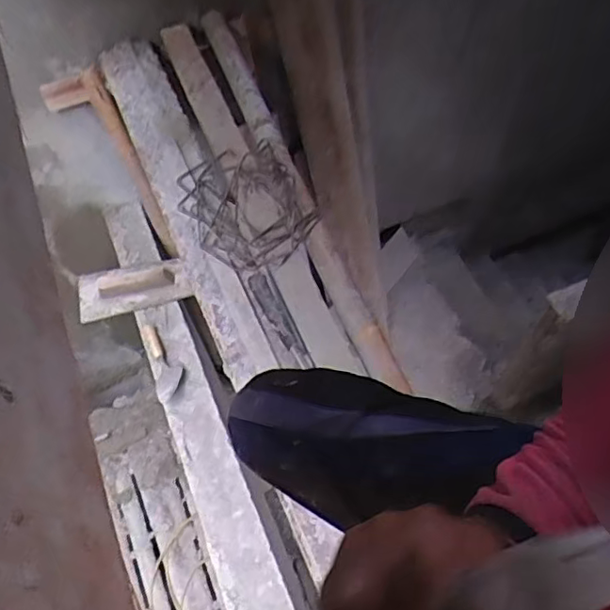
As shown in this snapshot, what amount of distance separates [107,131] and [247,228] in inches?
25.54

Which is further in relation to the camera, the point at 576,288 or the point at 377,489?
the point at 576,288

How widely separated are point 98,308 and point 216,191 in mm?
658

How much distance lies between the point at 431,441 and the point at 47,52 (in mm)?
1287

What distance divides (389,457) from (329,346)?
539 millimetres

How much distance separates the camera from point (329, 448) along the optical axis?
1.682 ft

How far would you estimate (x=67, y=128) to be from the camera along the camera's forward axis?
1.53 m

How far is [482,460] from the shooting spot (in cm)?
50.9

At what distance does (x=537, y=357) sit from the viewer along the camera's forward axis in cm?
195.1

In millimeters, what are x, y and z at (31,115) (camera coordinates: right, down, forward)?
(-693, -481, 1472)

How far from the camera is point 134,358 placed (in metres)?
2.52

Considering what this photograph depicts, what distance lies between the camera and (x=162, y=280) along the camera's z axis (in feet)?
5.50

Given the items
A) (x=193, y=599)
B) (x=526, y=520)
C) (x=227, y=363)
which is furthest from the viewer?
(x=193, y=599)

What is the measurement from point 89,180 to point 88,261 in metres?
0.32

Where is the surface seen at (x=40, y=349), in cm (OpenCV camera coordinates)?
(-13.0, 2.2, 28.6)

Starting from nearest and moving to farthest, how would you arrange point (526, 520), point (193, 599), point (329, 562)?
point (526, 520)
point (329, 562)
point (193, 599)

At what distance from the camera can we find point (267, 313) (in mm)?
1065

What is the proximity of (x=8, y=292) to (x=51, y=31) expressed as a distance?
1.25 m

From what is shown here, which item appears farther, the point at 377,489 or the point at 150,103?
the point at 150,103

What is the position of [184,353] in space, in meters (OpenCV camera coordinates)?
(-0.342, 0.137, 1.640)

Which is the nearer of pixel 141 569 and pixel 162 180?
pixel 162 180

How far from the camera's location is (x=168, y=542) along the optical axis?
2.06 meters

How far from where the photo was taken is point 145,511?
2138mm
